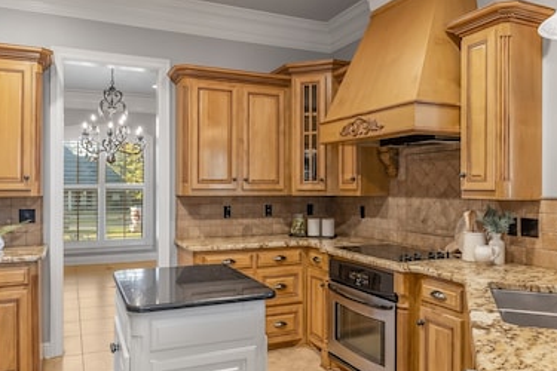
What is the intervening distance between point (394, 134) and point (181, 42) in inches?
91.9

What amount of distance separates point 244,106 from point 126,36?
121cm

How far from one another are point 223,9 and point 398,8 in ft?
5.60

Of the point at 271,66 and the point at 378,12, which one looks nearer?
the point at 378,12

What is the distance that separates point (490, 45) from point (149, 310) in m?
2.32

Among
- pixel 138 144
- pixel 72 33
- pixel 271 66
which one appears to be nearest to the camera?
pixel 72 33

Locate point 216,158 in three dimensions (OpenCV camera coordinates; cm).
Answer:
(-56, -24, 408)

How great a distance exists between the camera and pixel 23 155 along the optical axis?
133 inches

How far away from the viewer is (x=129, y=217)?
8262mm

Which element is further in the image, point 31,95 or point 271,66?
point 271,66

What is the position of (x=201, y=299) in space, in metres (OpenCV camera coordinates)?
(-0.32, 0.47, 1.88)

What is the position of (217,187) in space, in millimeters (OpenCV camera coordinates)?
(-543, 22, 4068)

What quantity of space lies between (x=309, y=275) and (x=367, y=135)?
1.36 metres

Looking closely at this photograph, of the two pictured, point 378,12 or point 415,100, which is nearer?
point 415,100

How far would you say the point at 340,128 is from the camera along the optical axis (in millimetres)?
3522

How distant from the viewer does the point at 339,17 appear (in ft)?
15.1

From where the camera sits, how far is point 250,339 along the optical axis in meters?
1.99

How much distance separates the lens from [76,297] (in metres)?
5.75

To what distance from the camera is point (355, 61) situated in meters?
3.66

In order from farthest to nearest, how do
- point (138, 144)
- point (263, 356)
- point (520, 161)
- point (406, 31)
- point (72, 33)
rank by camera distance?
1. point (138, 144)
2. point (72, 33)
3. point (406, 31)
4. point (520, 161)
5. point (263, 356)

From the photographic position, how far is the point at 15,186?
3342 mm

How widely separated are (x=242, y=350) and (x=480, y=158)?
1.79m

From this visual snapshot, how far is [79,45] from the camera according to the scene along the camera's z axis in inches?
153
